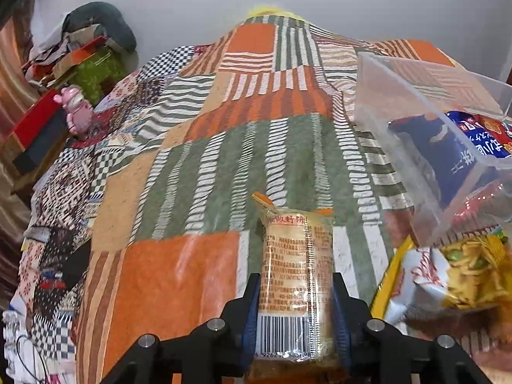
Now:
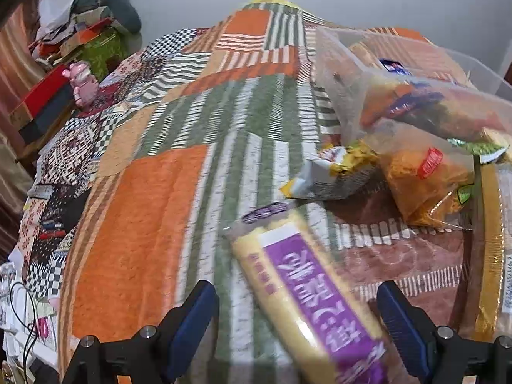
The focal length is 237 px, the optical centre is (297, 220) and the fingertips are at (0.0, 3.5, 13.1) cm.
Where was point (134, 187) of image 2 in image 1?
[142, 291]
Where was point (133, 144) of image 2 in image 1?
[130, 212]
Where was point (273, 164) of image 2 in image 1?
[336, 269]
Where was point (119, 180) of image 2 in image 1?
[121, 267]
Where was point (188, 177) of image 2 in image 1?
[218, 288]
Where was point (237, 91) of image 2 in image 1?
[261, 142]
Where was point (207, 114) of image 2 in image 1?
[225, 178]
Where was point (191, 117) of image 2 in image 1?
[204, 179]
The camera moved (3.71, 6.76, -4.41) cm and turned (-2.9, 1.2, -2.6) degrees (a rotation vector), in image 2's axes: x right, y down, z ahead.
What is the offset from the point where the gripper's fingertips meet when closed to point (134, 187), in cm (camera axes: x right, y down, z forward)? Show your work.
Match in image 1: (142, 291)
Lens distortion: too large to triangulate
Estimated depth ≈ 18.1 cm
Right of the camera ≈ -15.2 cm
Down from the camera ≈ -3.1 cm
From the fingertips = (right, down, depth) - fingertips = (-15.2, -3.1, 18.1) - (0.0, 3.5, 13.1) = (-15.2, -6.6, 5.0) cm
Between the fingers? no
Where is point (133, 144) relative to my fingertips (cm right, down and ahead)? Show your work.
Match in image 1: (130, 212)
Lens distortion: too large to triangulate
Estimated depth ≈ 22.7 cm
Right of the camera ≈ -20.0 cm
Down from the camera ≈ -9.3 cm
From the fingertips = (right, down, depth) - fingertips = (-20.0, -9.3, 22.7) - (0.0, 3.5, 13.1) = (-20.0, -12.8, 9.6) cm
Between the fingers? no
